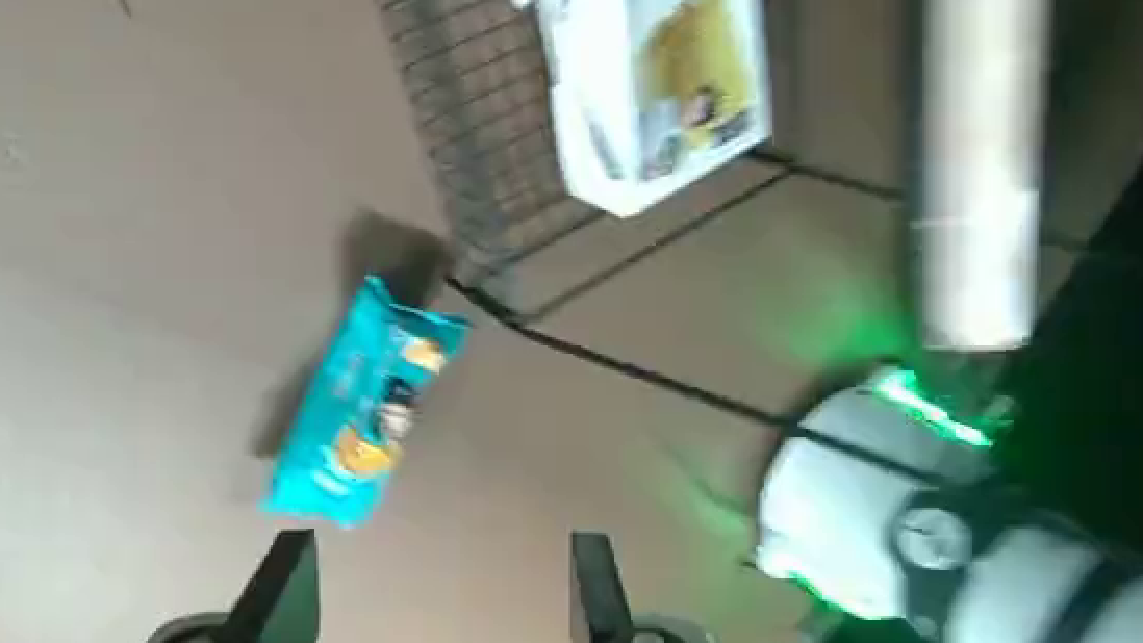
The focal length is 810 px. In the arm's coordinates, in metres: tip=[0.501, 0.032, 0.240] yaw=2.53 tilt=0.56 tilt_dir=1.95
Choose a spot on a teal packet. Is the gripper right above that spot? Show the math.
Teal packet: at (390, 350)
Where the gripper would land: (226, 232)
Offset right in the image ~ 0.055 m
Offset up in the image ~ -0.053 m
Image right, in the arm's axes = (cos(yaw), sin(yaw)) = (cos(2.53), sin(2.53)) = (-0.819, 0.574)
Image up, in the arm's axes = (-sin(yaw), cos(yaw)) = (-0.574, -0.819)
Move = offset right * image right + offset up * image up = 0.055 * (-0.819, 0.574) + (-0.053) * (-0.574, -0.819) = (-0.015, 0.075) m
Goal = tip + move = (0.501, 0.032) + (-0.015, 0.075) = (0.486, 0.107) m
Length of the move = sqrt((-0.015)**2 + 0.075**2) = 0.076 m
Lined up (within 0.02 m)? 0.076 >= 0.02, so no
